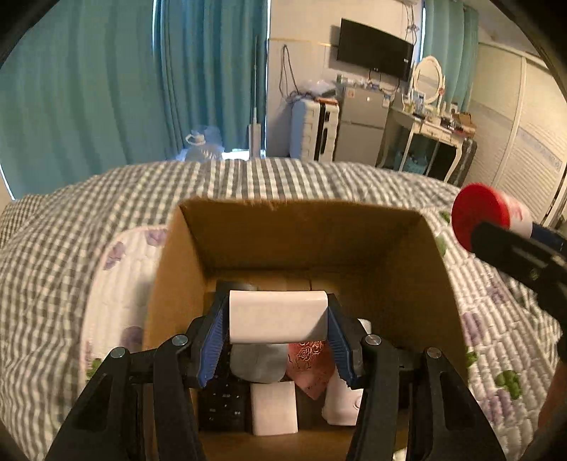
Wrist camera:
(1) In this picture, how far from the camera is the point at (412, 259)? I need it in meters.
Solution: 0.187 metres
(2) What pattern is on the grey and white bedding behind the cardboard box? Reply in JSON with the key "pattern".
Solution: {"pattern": "checkered"}
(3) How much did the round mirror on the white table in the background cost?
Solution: I can't tell from the photo what the mirror cost.
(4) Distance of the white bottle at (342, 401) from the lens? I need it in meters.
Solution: 0.132 metres
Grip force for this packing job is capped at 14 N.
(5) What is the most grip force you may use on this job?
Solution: You may use at most 14 N of grip force.
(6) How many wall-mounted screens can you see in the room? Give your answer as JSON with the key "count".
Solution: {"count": 1}
